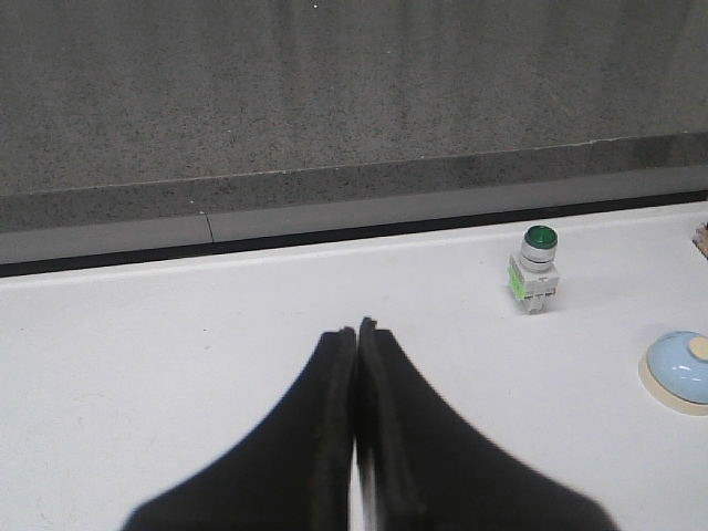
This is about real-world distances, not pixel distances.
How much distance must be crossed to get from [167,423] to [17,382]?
0.448ft

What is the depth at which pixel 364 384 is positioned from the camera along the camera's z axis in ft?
0.341

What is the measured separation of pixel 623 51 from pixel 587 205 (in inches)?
8.74

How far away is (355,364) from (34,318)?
0.480m

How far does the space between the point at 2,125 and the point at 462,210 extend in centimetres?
48.3

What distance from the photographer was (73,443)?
401 millimetres

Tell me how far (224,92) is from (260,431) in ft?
1.908

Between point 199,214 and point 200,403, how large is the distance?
17.6 cm

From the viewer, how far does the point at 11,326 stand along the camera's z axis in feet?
1.590

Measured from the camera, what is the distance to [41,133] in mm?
548

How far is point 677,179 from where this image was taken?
0.577m

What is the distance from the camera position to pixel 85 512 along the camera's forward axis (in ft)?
1.191

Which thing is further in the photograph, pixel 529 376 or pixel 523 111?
pixel 523 111

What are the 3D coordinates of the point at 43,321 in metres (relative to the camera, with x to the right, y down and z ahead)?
(-0.278, 0.072, 0.489)

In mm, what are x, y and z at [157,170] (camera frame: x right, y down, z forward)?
(-179, -63, 494)

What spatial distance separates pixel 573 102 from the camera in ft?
1.873

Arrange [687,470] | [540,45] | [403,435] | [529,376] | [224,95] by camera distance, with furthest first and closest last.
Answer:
1. [540,45]
2. [224,95]
3. [529,376]
4. [687,470]
5. [403,435]

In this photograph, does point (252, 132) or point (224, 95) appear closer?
point (252, 132)

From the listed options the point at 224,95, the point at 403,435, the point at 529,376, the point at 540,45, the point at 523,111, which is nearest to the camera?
the point at 403,435

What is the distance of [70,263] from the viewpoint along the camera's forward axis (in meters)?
0.542

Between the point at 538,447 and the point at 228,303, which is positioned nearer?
the point at 538,447

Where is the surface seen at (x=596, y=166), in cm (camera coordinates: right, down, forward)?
(23.5, -7.2, 53.0)

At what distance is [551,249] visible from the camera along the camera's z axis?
1.432 feet
